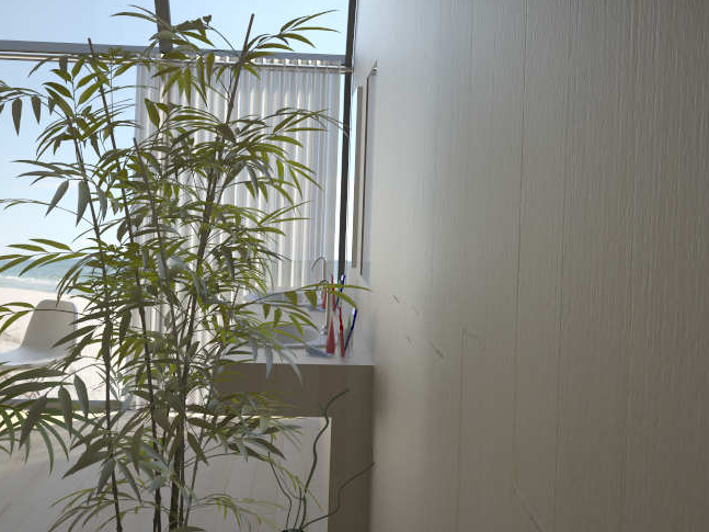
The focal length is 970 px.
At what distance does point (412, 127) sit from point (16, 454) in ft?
11.3

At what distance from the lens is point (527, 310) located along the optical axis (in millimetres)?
1015

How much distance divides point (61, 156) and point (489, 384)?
1532cm

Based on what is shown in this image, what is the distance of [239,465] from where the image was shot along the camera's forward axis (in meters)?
4.82

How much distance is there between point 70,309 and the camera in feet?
17.9

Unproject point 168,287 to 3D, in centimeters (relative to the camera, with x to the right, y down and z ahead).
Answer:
(-37, 4, 197)

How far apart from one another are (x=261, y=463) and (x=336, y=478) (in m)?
1.63

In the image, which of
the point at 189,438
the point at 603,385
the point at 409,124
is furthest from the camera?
the point at 409,124

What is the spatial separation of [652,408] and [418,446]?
1.34 meters

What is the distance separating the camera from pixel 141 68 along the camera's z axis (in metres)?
5.63

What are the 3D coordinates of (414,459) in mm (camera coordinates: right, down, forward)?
(123, 389, 2012)

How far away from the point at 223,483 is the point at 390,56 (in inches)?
94.5

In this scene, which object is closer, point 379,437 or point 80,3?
point 379,437

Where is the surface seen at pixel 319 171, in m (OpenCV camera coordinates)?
(-0.21, -0.56, 5.73)

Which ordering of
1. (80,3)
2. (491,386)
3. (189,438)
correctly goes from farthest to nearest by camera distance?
(80,3)
(189,438)
(491,386)

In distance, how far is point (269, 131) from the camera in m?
5.65

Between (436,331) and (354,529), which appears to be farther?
(354,529)

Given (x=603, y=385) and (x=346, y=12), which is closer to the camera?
(x=603, y=385)

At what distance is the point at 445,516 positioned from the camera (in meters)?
1.57

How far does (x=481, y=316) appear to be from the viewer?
1.28m

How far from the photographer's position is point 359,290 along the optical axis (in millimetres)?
4257

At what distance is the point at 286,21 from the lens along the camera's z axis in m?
15.7

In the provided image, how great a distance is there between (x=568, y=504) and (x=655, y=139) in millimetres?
356
